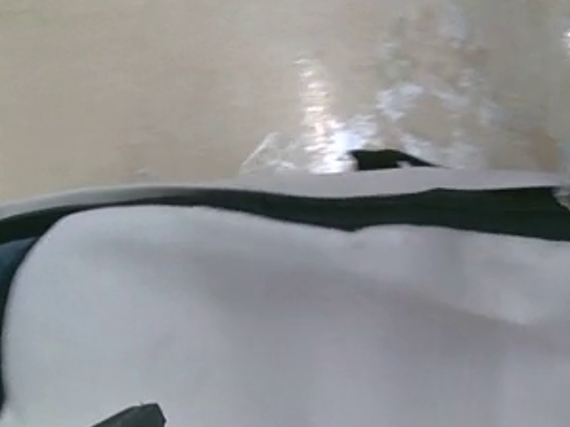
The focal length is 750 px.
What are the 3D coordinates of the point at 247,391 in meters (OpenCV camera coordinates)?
(-0.011, 0.055, 0.232)

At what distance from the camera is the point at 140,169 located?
0.361m

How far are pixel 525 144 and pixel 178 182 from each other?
0.517ft

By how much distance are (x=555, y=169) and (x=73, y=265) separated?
201 mm

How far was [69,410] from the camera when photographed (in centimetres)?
24.9

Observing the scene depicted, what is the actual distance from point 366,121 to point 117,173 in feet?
0.379

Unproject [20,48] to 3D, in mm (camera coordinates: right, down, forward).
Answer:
(-121, -75, 389)

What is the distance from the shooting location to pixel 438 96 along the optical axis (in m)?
0.338

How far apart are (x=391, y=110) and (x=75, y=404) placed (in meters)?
0.183

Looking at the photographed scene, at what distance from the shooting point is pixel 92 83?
1.235 ft

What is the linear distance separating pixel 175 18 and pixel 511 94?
6.34 inches

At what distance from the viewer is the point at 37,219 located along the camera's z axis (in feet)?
0.793

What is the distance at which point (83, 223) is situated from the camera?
234mm

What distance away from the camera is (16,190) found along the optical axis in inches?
14.61

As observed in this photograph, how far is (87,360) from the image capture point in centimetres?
24.4

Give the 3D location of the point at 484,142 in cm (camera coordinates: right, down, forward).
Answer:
(8.9, -3.2, 32.8)

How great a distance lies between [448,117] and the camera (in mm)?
335
